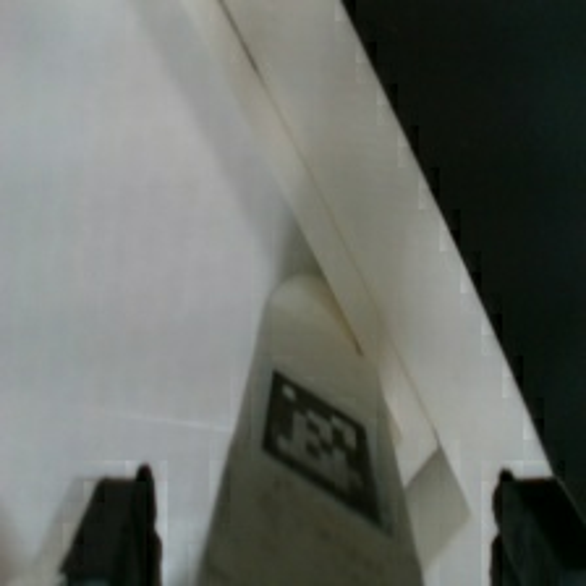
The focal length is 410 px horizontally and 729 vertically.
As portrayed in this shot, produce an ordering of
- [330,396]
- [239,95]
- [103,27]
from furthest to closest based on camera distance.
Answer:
[103,27]
[239,95]
[330,396]

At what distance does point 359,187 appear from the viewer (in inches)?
4.07

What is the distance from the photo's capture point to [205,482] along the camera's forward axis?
146mm

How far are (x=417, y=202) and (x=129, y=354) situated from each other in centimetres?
9.8

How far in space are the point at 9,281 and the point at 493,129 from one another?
0.522 feet

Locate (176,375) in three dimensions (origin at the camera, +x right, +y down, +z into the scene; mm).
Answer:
(-41, 17, 141)

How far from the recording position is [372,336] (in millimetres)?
110

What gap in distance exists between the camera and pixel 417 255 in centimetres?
10.5

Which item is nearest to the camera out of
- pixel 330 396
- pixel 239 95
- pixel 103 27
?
pixel 330 396

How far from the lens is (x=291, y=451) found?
65 mm

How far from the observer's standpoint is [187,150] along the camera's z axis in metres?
0.130

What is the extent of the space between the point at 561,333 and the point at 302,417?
0.105 meters

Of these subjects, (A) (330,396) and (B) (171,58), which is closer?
(A) (330,396)

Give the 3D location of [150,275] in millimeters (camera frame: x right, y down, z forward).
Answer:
(-48, -2, 137)

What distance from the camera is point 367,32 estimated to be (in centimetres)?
12.4

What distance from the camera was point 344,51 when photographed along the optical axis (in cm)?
9.8

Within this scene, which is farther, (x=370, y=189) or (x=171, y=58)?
(x=171, y=58)

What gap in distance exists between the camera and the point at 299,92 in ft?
0.330

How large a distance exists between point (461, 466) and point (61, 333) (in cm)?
13.0

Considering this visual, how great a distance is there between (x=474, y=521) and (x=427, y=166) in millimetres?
60

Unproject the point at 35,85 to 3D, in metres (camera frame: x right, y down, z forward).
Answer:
(-0.082, -0.036, 0.130)

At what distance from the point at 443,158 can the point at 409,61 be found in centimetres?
2.0

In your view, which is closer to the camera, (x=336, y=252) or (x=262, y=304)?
(x=336, y=252)
